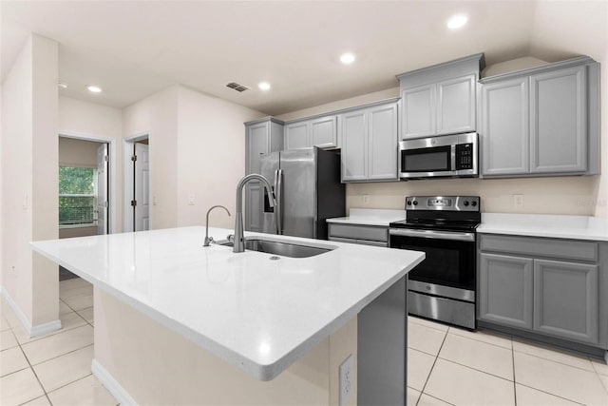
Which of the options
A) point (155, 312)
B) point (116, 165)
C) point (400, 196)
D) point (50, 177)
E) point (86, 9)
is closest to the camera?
point (155, 312)

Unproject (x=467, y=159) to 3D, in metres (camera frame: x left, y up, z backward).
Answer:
(-1.54, 0.41, -2.78)

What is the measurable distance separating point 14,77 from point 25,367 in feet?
9.43

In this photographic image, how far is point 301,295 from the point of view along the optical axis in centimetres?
84

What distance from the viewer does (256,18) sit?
2.29 m

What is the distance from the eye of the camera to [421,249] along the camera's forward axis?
2793 millimetres

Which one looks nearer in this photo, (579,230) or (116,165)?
(579,230)

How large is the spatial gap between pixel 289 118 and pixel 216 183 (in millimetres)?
1626

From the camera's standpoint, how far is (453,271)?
8.59ft

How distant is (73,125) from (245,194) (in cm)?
258

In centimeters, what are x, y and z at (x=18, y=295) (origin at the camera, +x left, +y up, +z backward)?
(283, -91, -293)

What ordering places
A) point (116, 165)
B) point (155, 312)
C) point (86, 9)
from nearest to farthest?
point (155, 312)
point (86, 9)
point (116, 165)

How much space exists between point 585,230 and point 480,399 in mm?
1698

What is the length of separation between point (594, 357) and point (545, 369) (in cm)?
48

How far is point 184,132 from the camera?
3.62m

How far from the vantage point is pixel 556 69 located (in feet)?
8.00

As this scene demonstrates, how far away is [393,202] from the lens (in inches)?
142

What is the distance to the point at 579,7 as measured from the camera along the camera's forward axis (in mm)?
1906

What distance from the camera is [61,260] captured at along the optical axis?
50.3 inches

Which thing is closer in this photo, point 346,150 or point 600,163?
point 600,163

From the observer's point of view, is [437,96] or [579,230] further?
[437,96]

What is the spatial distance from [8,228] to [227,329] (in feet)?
13.8

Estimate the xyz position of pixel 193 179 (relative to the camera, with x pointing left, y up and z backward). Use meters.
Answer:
(1.40, 0.30, -3.72)
